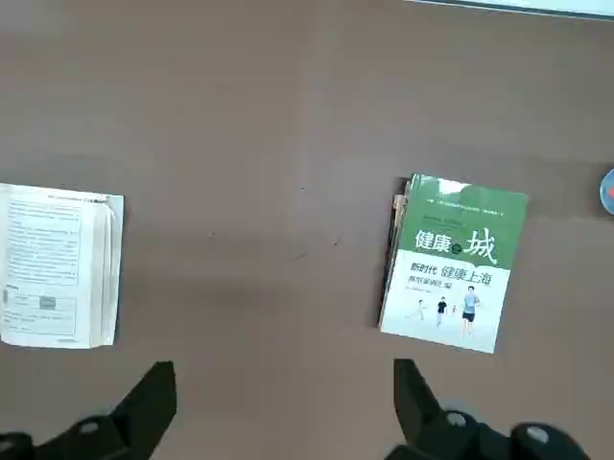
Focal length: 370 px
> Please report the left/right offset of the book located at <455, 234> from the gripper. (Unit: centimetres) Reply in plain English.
To be in line with the book located at <455, 234>, the fingertips should slide 22.1 centimetres to the right.
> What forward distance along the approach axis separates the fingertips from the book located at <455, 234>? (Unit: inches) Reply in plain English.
The axial distance from the jaws to the book located at <455, 234> is 15.3 inches.
